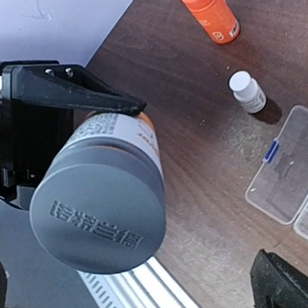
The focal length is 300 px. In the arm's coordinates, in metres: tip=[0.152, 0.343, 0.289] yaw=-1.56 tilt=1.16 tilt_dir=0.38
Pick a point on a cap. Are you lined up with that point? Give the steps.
Cap: pixel (97, 211)
Spot straight below the gripper: (289, 275)
Error right in the image ≈ -0.006 m
Error up in the image ≈ 0.022 m
Image right, in the arm's axes = (cos(yaw), sin(yaw)) = (cos(-1.56), sin(-1.56)) = (0.011, -1.000)
Image up, in the arm's axes = (-sin(yaw), cos(yaw)) = (1.000, 0.011)
Move = error right × image right + error up × image up = -0.006 × (0.011, -1.000) + 0.022 × (1.000, 0.011) = (0.022, 0.006) m
Goal = tip + move = (0.152, 0.343) + (0.022, 0.006) = (0.174, 0.349) m
Length of the move = √(0.022² + 0.006²) = 0.023 m
Lined up (within 0.02 m)? 0.023 ≥ 0.02, so no
